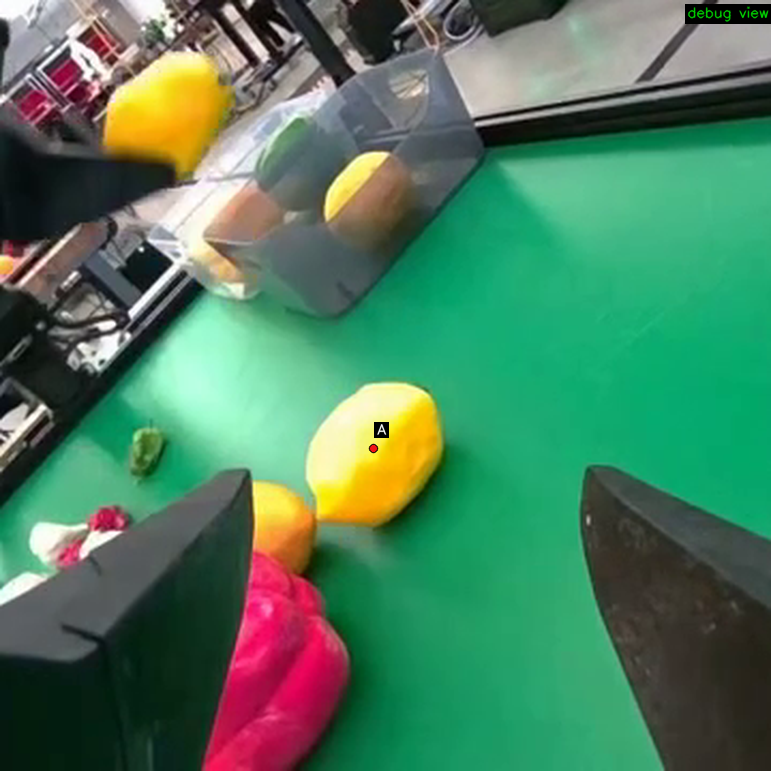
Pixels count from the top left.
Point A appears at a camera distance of 31 centimeters.
